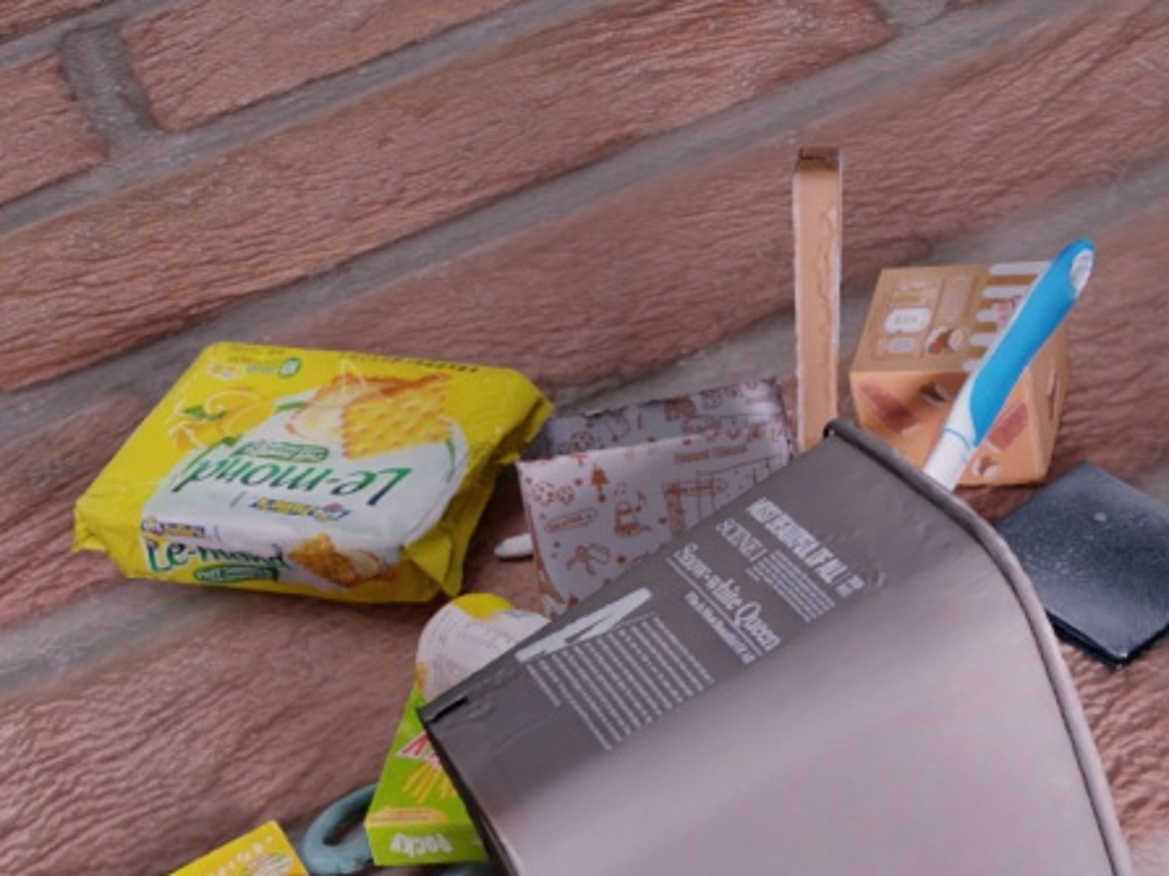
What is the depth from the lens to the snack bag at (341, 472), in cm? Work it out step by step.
Edge pixels: (75, 545), (548, 405)
True size across the line of sight ≈ 27.2 cm
Apparent size = √((548 − 75)² + (545 − 405)²) = 493 px
Focal length ≈ 2400 px
Distance = focal length × true size ÷ apparent size = 2400 × 27.2 ÷ 493 = 132.4 cm
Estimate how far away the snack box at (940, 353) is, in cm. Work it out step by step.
Edge pixels: (968, 264), (969, 486)
True size across the line of sight ≈ 11.6 cm
Apparent size = √((969 − 968)² + (486 − 264)²) = 222 px
Distance = focal length × true size ÷ apparent size = 2400 × 11.6 ÷ 222 = 125.4 cm
